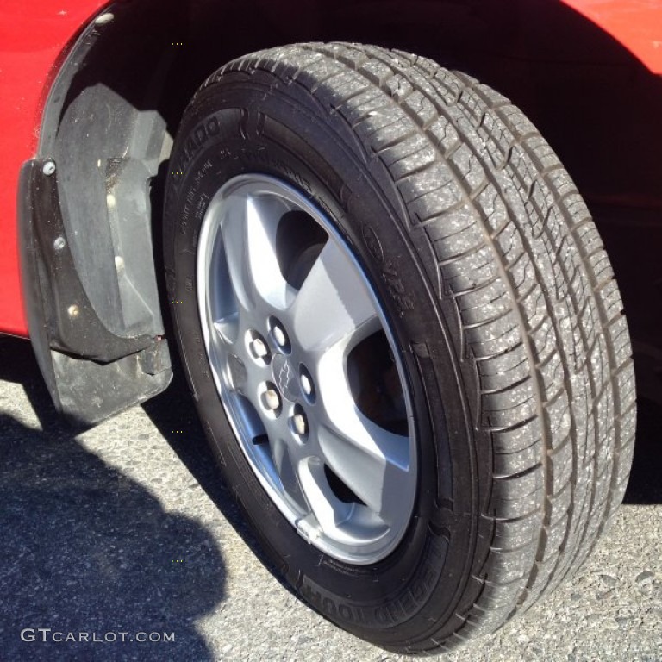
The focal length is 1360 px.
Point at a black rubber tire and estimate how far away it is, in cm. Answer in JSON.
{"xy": [451, 321], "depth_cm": 117.2}
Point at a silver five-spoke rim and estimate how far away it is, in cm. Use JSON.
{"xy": [305, 367], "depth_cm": 135.6}
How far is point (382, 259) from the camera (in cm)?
120.0
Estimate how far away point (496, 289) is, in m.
1.167
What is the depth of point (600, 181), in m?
1.466
